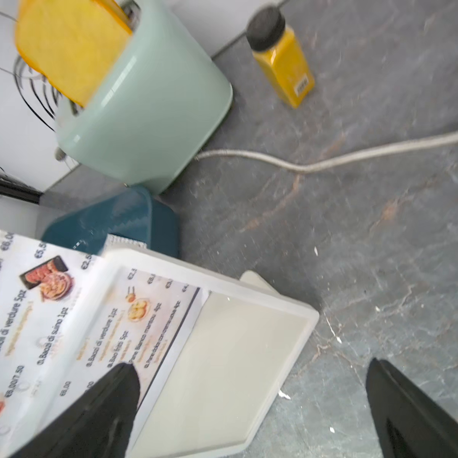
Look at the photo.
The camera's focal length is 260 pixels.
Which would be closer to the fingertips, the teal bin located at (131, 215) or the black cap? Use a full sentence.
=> Between the teal bin located at (131, 215) and the black cap, my fingertips are closest to the black cap.
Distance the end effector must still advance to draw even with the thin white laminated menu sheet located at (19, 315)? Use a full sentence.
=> The along-axis distance from the fingertips to the thin white laminated menu sheet located at (19, 315) works out to 3.5 cm.
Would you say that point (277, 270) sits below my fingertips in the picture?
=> No.
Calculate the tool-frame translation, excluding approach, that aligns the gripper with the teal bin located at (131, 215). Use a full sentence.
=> To center the teal bin located at (131, 215) on the tool axis, the gripper moves 22.2 cm left and 10.0 cm down.
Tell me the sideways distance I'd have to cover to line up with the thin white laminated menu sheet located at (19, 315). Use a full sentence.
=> Measured left/right from the fingertips, the thin white laminated menu sheet located at (19, 315) sits 12.1 cm left.
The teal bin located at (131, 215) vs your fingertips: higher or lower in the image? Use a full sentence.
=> The teal bin located at (131, 215) is higher in the image.
